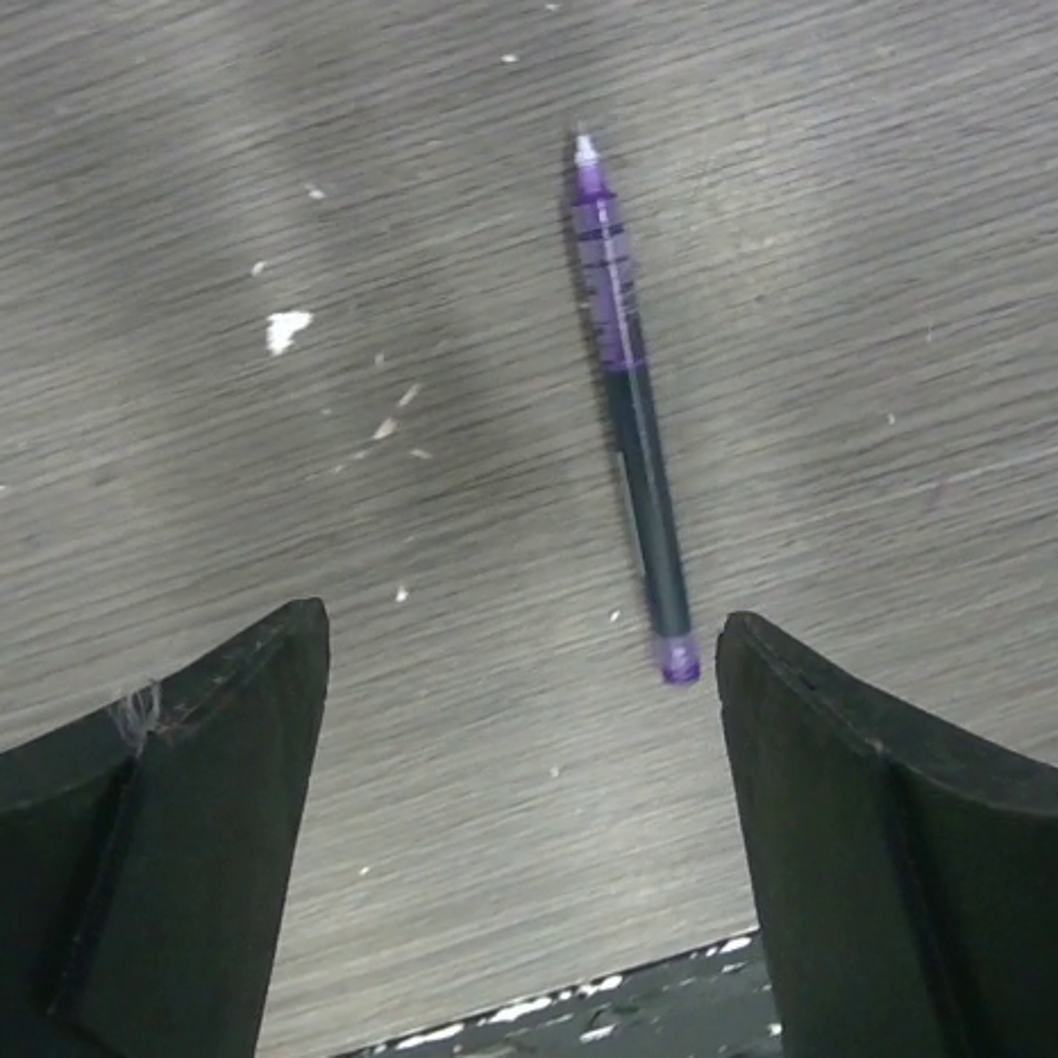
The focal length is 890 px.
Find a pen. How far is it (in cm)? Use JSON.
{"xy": [595, 207], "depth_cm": 17.1}
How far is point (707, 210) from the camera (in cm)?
17.9
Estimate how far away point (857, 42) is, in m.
0.171
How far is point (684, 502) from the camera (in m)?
0.200
